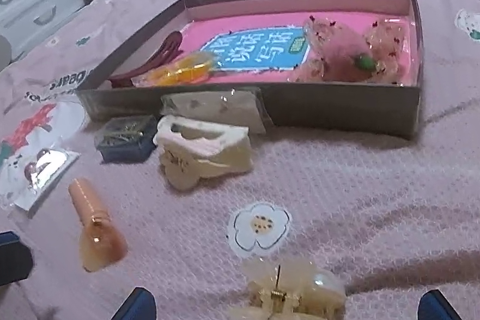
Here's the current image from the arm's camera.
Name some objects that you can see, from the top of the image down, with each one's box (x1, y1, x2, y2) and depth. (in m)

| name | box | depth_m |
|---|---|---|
| blue booklet | [202, 26, 309, 72] | 0.302 |
| yellow plastic packet | [132, 51, 216, 87] | 0.284 |
| small dark blue box | [95, 115, 158, 163] | 0.228 |
| white plastic hair clip | [154, 116, 252, 191] | 0.195 |
| brown makeup brush | [69, 178, 127, 272] | 0.178 |

